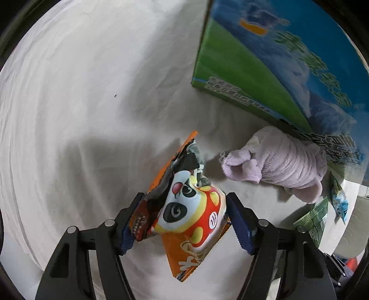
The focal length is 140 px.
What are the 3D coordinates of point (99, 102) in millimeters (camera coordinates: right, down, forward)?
(-202, -117, 265)

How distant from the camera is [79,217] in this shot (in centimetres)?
27.6

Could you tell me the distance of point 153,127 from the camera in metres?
0.278

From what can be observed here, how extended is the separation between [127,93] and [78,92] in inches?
6.00

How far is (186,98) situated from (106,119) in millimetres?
182

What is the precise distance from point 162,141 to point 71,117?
0.249m

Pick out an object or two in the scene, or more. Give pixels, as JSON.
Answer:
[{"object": "orange panda snack bag", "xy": [184, 207]}]

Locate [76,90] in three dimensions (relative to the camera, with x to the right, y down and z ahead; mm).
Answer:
(-285, -162, 253)

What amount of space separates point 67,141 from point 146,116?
8.68 inches

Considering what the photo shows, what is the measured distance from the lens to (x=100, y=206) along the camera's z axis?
0.914 ft

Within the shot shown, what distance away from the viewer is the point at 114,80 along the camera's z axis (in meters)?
0.263

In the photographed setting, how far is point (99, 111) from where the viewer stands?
266mm

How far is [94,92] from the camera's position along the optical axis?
10.27 inches

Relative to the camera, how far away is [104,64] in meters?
0.257

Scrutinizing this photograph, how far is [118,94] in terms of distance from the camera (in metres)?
0.267
